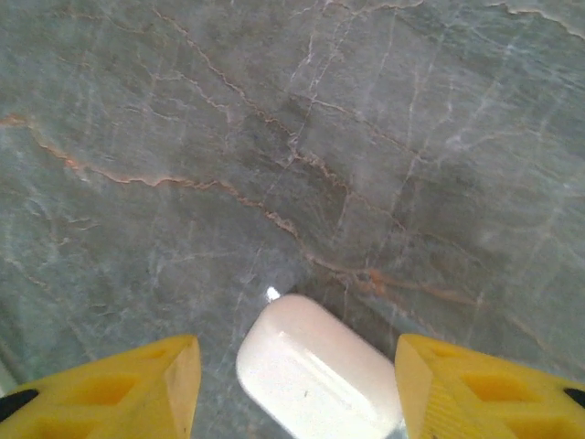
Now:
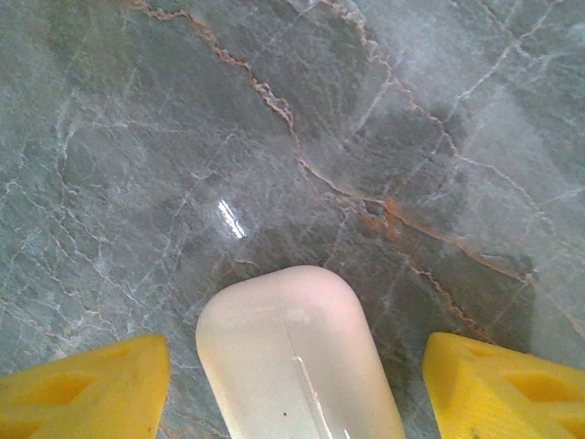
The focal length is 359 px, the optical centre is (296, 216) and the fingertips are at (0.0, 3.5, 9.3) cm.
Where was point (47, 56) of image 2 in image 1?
[137, 224]
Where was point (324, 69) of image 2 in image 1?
[307, 196]
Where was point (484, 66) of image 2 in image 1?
[403, 173]
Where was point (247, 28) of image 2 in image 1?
[255, 183]
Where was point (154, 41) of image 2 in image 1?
[201, 202]
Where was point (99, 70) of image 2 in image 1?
[170, 227]
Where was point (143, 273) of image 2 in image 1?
[222, 355]
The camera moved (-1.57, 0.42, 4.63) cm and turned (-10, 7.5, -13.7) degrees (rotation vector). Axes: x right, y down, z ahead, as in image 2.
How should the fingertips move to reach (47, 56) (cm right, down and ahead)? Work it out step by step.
Same point in image 1: (137, 224)
Lens distortion: small
Corrected for the turn = (137, 224) rotated by (10, -7.5, 13.7) degrees = (84, 112)
Shift in y = 112 - 56 = 56 px
Pixels from centre = 112 - 216 = -104 px
Depth = (focal length * move down - pixels from centre * move ahead) / shift = (359 * 0.42 - (-104) * 4.63) / 56 = (150.78 - (-481.52)) / 56 = 632.3 / 56 = 11.3 cm
Right of the camera = (x - centre x) * depth / focal length = (47 - 296) * 11.3 / 359 = -7.8 cm
Down from the camera = (y - centre y) * depth / focal length = (56 - 216) * 11.3 / 359 = -5.0 cm
Offset = (right, down, depth) - fingertips = (-7.8, -5.0, 11.3) - (0.0, 3.5, 9.3) = (-7.8, -8.5, 2.0) cm
Between the fingers? no
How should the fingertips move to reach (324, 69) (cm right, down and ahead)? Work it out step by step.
Same point in image 1: (307, 196)
Lens distortion: small
Corrected for the turn = (307, 196) rotated by (10, -7.5, 13.7) degrees = (272, 130)
Shift in y = 130 - 69 = 61 px
Pixels from centre = 130 - 216 = -86 px
Depth = (focal length * move down - pixels from centre * move ahead) / shift = (359 * 0.42 - (-86) * 4.63) / 61 = (150.78 - (-398.18)) / 61 = 548.96 / 61 = 9.0 cm
Right of the camera = (x - centre x) * depth / focal length = (324 - 296) * 9.0 / 359 = 0.7 cm
Down from the camera = (y - centre y) * depth / focal length = (69 - 216) * 9.0 / 359 = -3.7 cm
Offset = (right, down, depth) - fingertips = (0.7, -3.7, 9.0) - (0.0, 3.5, 9.3) = (0.7, -7.2, -0.3) cm
Between the fingers? no
